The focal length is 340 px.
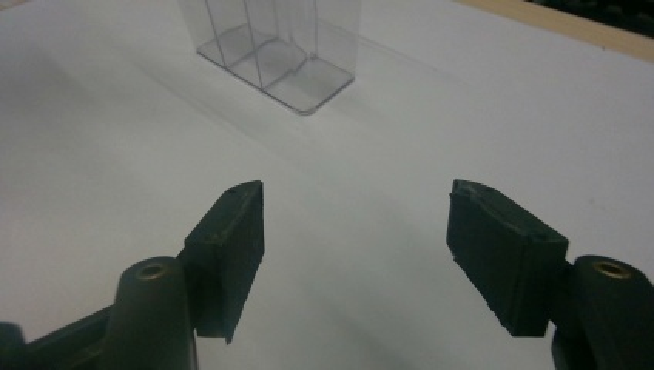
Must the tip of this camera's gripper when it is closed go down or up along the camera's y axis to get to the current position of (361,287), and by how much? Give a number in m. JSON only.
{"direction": "down", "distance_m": 0.043}

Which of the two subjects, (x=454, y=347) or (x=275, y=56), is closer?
(x=454, y=347)

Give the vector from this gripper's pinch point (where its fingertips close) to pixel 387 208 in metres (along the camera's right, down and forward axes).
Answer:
(0.026, 0.007, 0.076)

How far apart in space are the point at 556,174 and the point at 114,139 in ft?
0.926

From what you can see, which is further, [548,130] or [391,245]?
[548,130]

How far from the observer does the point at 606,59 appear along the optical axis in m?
0.263

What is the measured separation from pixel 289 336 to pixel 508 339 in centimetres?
9.7

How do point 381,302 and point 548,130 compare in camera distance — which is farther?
point 548,130

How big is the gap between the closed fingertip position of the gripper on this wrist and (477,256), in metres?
0.042

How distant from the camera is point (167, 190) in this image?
199 millimetres

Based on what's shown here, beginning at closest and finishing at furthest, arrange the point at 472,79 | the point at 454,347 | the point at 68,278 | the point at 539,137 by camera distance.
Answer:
the point at 454,347 < the point at 68,278 < the point at 539,137 < the point at 472,79

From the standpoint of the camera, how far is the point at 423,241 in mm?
176

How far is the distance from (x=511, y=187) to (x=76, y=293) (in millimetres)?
238

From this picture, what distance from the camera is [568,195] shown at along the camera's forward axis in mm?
190

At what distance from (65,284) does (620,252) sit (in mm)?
280

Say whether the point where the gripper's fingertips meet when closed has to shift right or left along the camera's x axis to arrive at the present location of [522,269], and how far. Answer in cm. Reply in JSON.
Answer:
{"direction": "right", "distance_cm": 3.1}

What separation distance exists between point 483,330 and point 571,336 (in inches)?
3.89

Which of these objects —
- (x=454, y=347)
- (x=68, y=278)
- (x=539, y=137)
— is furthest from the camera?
(x=539, y=137)

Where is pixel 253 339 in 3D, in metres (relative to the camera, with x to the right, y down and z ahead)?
(-0.032, 0.069, 0.149)

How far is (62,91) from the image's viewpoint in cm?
25.6

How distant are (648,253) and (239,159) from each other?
22.8 centimetres

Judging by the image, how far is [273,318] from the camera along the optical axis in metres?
0.154

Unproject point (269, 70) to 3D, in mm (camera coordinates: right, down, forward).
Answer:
(-41, -83, 242)

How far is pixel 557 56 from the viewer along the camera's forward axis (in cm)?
26.8

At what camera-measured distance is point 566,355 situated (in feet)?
0.198

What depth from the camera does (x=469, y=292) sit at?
0.159m

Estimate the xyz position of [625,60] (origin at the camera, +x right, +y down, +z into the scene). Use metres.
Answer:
(0.234, -0.097, 0.261)
